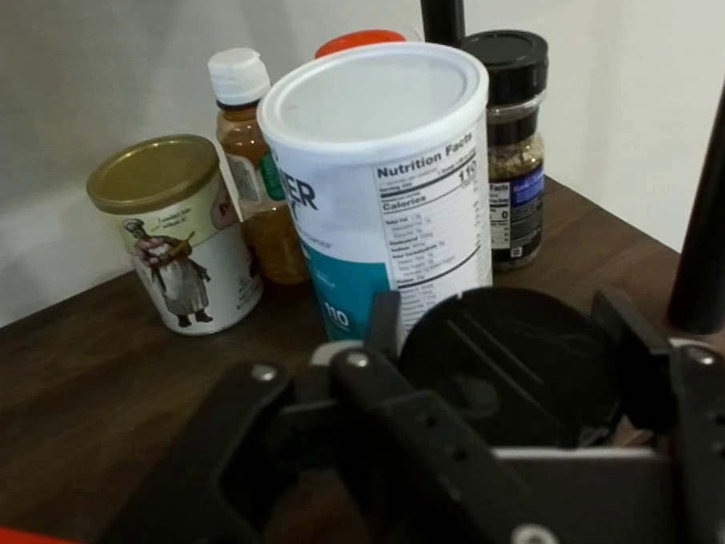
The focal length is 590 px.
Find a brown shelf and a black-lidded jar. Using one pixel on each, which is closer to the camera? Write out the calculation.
Brown shelf: pixel (79, 396), depth ≈ 33.9 cm
Black-lidded jar: pixel (506, 380), depth ≈ 14.4 cm
Comparison: 14.4 < 33.9
Answer: black-lidded jar
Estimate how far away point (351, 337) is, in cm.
31.1
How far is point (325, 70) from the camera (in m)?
0.292
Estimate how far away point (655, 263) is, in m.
0.357
